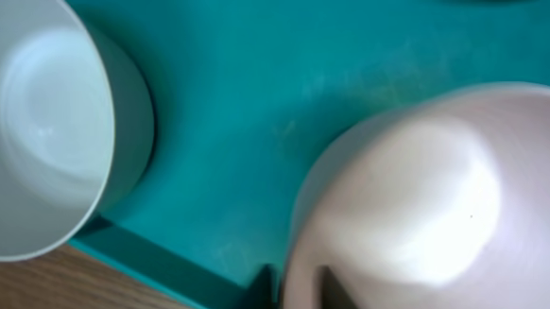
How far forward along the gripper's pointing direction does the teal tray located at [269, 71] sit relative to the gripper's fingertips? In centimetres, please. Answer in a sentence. Along the gripper's pointing direction, the teal tray located at [269, 71] lies ahead of the fingertips by 8.6 cm.
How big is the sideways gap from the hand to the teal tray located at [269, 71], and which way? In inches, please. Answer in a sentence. Lining my fingers up with the teal tray located at [269, 71] takes a sideways move of 0.5 in left.
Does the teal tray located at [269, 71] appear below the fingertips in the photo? No.
